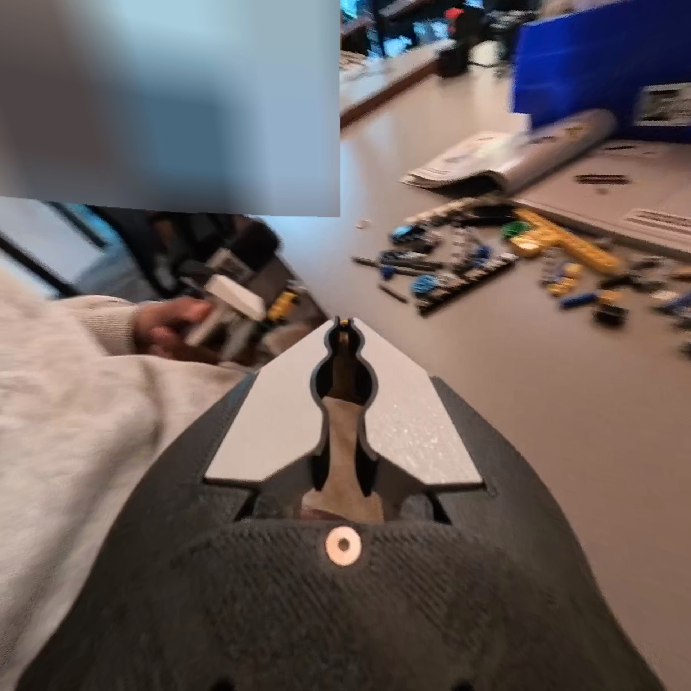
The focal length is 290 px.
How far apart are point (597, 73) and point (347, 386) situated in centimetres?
36.5

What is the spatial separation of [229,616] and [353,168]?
0.589 metres

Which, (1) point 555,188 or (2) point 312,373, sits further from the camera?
(1) point 555,188

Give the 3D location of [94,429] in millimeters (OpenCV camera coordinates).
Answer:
(-123, 41, 142)

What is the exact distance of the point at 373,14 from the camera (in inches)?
50.36

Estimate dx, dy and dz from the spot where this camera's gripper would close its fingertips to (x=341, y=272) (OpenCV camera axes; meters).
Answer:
(-0.004, -0.065, 0.165)

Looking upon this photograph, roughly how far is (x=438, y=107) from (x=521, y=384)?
614 millimetres

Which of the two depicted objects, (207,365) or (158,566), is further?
(207,365)

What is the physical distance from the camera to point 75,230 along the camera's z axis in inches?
150.65

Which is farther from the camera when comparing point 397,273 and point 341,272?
point 341,272

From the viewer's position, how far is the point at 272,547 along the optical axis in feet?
0.162

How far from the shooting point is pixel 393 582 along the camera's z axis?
46mm

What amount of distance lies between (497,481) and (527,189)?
304mm

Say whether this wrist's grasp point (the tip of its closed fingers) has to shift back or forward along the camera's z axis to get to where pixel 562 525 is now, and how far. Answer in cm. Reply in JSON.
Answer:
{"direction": "back", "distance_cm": 9.6}

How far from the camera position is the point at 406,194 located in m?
0.377

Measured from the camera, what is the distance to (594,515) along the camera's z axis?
125 mm

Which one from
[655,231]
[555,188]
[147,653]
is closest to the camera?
[147,653]

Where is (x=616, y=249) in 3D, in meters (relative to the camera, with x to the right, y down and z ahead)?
(0.193, -0.068, 0.206)

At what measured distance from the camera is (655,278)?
0.176 meters

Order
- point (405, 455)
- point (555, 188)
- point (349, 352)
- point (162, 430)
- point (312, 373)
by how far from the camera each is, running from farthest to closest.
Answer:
point (555, 188), point (162, 430), point (349, 352), point (312, 373), point (405, 455)

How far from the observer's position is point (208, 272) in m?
0.232

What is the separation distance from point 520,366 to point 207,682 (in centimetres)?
19.2

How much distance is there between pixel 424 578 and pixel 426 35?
3.790 metres

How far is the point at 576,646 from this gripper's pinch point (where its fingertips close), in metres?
0.130

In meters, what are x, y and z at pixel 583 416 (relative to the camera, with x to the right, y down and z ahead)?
(0.123, 0.037, 0.149)

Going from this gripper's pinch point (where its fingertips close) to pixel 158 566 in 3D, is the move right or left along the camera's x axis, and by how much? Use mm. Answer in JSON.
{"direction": "left", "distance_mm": 30}

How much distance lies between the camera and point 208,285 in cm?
22.8
